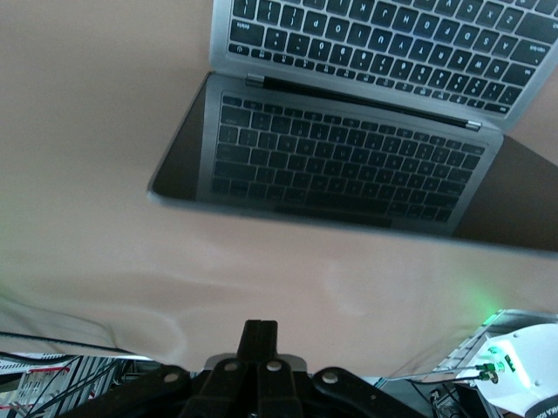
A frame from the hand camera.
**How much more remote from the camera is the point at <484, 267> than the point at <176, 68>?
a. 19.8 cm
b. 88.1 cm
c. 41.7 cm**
a.

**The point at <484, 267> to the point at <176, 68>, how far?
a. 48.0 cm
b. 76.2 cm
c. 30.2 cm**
a.

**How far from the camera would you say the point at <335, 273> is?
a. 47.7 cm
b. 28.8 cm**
a.

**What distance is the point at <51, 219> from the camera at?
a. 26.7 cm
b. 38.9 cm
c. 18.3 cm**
b.

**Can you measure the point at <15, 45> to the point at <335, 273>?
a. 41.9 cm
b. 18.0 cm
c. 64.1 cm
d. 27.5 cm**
a.

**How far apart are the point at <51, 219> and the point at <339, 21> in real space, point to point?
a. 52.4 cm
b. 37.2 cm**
b.

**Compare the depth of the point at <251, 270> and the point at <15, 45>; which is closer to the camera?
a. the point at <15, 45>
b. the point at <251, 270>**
a.

